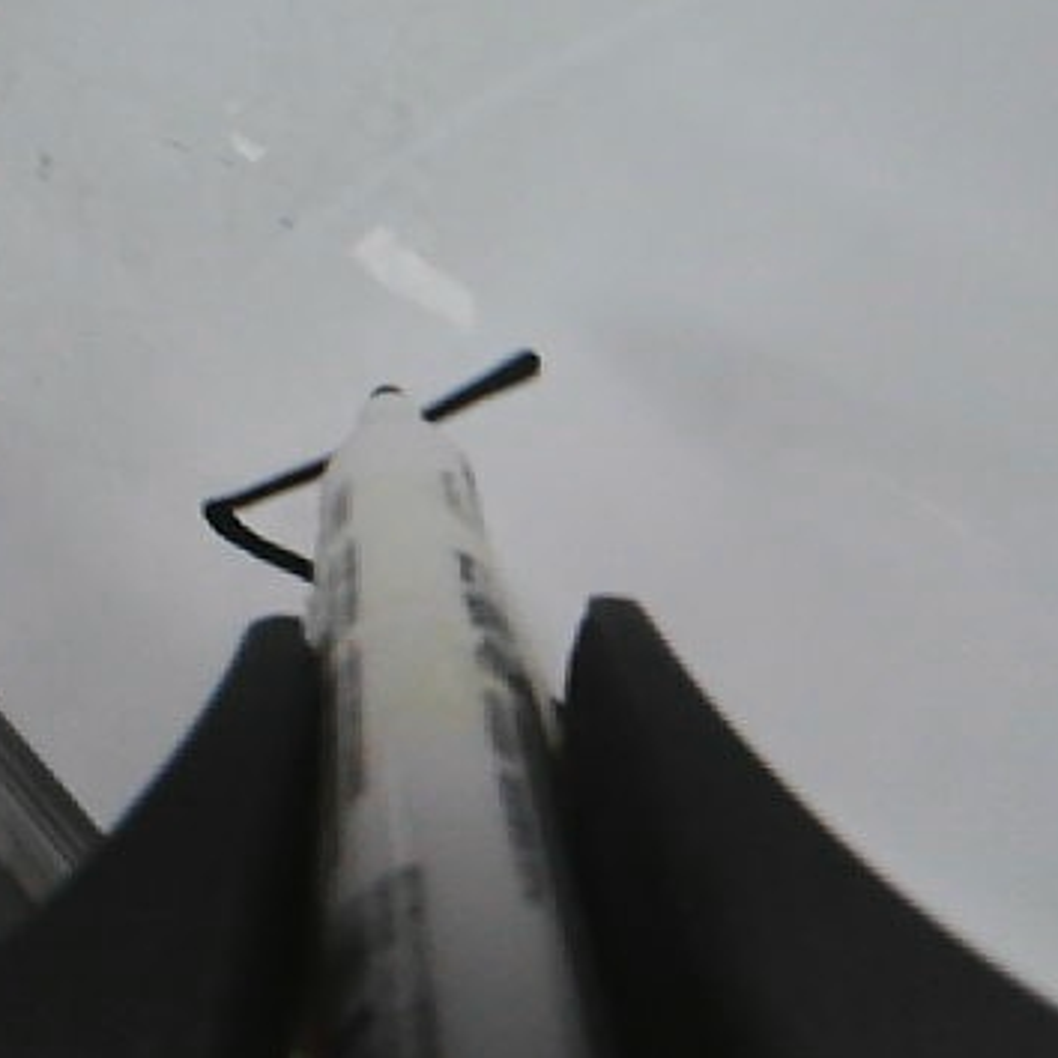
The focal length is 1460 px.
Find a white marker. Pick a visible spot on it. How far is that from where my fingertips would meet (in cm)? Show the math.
Where the fingertips would meet: at (456, 718), depth ≈ 11.7 cm
White marker: at (413, 709), depth ≈ 9.2 cm
Ahead = object depth - fingertip depth = 9.2 - 11.7 = -2.5 cm
Right of the fingertips ≈ -0.3 cm
Down from the fingertips ≈ -0.7 cm
Straight-line distance = √(ahead² + right² + down²) = √((-2.5)² + (-0.3)² + (-0.7)²) = 2.6 cm
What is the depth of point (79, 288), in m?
0.269
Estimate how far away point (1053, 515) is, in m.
0.181
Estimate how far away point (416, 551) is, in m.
0.113
